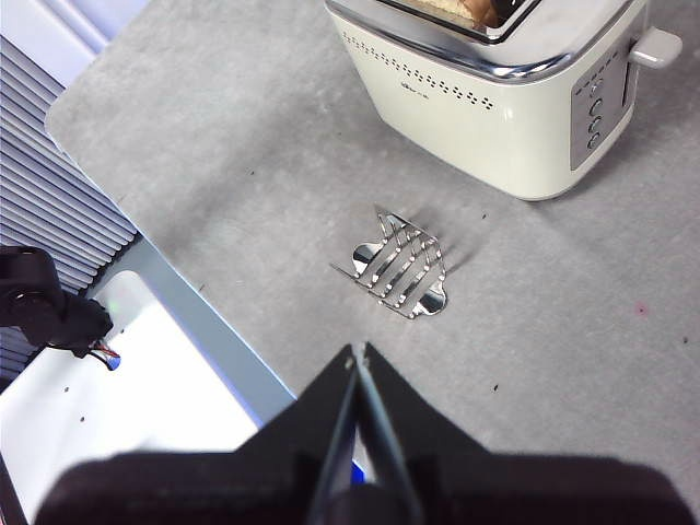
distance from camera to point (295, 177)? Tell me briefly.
The depth of point (295, 177) is 23.2 inches.

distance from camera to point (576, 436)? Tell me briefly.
The depth of point (576, 436) is 14.9 inches.

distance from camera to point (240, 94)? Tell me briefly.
The depth of point (240, 94) is 27.1 inches.

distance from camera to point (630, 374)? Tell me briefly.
The depth of point (630, 374) is 15.1 inches.

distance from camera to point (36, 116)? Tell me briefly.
The depth of point (36, 116) is 52.4 inches.

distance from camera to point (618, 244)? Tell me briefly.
The depth of point (618, 244) is 16.8 inches.

